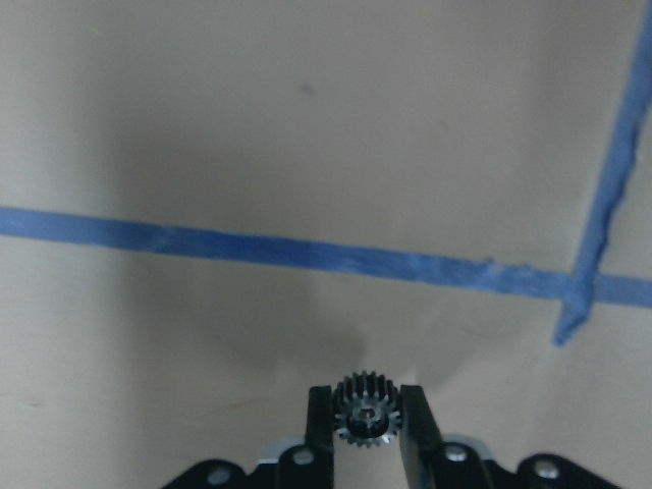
What is the depth value of point (134,295)?
6.5 inches
Checking: how far is point (448,328) from my camera right now?
6.4 inches
Determine the distance from point (331,318) to point (180,232).
2.3 inches
Report the depth value at point (180,232).
6.1 inches
